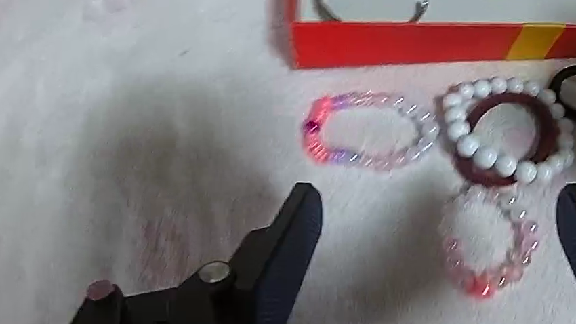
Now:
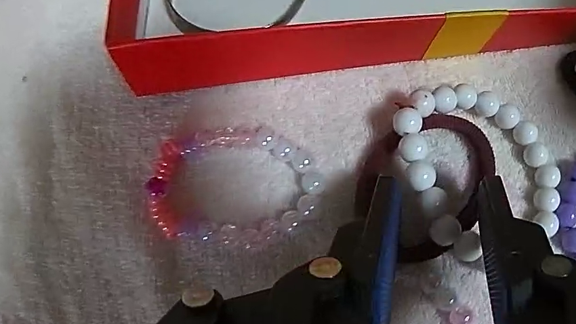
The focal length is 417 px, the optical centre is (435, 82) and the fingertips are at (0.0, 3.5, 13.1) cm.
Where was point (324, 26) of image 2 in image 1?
[440, 26]
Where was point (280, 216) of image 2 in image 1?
[404, 151]
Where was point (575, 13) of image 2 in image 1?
out of view
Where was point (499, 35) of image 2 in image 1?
[559, 43]
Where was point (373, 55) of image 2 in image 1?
[470, 52]
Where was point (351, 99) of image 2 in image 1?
[454, 81]
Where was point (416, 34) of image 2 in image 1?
[501, 38]
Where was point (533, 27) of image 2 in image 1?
out of view
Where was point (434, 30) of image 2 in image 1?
[514, 35]
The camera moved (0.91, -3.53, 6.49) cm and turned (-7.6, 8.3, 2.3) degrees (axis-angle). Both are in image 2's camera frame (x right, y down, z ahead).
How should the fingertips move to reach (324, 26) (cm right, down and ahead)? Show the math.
Same point in image 1: (440, 26)
Lens distortion: small
Without the rotation = (440, 26) rotated by (7.6, -8.3, -2.3) degrees = (375, -31)
Disparity in y = -31 - 26 = -57 px
Pixels from centre = -31 - 82 = -113 px
Depth = (focal length * move down - pixels from centre * move ahead) / disparity = (417 * (-3.53) - (-113) * 6.49) / (-57) = (-1472.01 - (-733.37)) / (-57) = -738.64 / (-57) = 13.0 cm
Right of the camera = (x - centre x) * depth / focal length = (324 - 435) * 13.0 / 417 = -3.5 cm
Down from the camera = (y - centre y) * depth / focal length = (26 - 82) * 13.0 / 417 = -1.7 cm
From the fingertips = (right, down, depth) - fingertips = (-3.5, -1.7, 13.0) - (0.0, 3.5, 13.1) = (-3.5, -5.2, -0.1) cm
Between the fingers? no
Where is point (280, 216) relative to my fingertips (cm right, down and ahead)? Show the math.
Same point in image 1: (404, 151)
Lens distortion: too large to triangulate
Depth ≈ 12.2 cm
Right of the camera ≈ -5.0 cm
Down from the camera ≈ 4.3 cm
From the fingertips = (right, down, depth) - fingertips = (-5.0, 4.3, 12.2) - (0.0, 3.5, 13.1) = (-5.0, 0.8, -0.9) cm
Between the fingers? maybe
